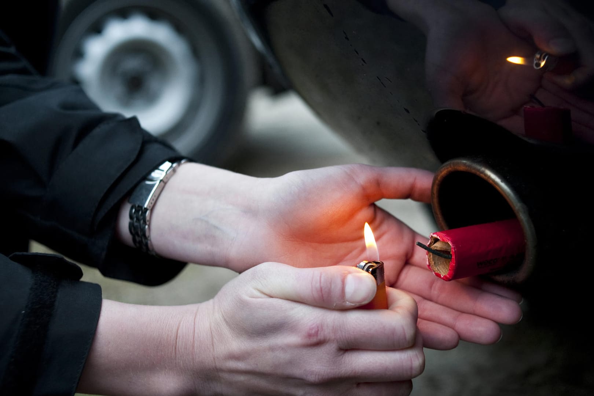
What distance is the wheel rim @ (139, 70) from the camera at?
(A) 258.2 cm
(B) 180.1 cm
(A)
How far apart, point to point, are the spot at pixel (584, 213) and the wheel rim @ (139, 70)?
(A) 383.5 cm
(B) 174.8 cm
(B)
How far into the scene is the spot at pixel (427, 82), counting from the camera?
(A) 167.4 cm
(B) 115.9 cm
(B)
